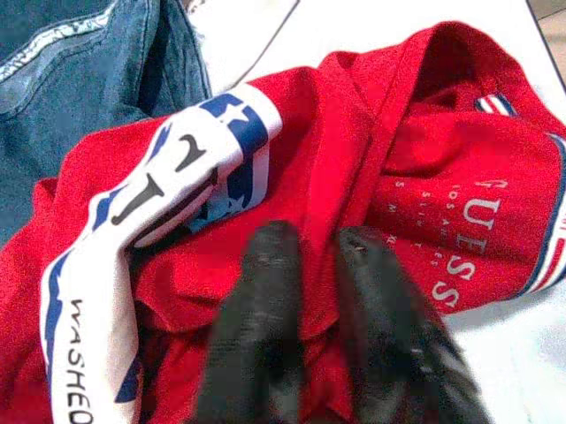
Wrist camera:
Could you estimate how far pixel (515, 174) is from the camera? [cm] 10.0 centimetres
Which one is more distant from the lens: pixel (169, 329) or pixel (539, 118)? Pixel (539, 118)
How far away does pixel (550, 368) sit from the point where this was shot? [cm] 11.8 centimetres
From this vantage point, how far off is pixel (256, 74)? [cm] 24.7 centimetres
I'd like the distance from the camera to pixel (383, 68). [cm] 12.6 centimetres
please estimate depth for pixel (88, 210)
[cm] 12.3 centimetres
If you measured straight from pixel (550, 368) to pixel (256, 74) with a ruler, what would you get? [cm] 22.4 centimetres
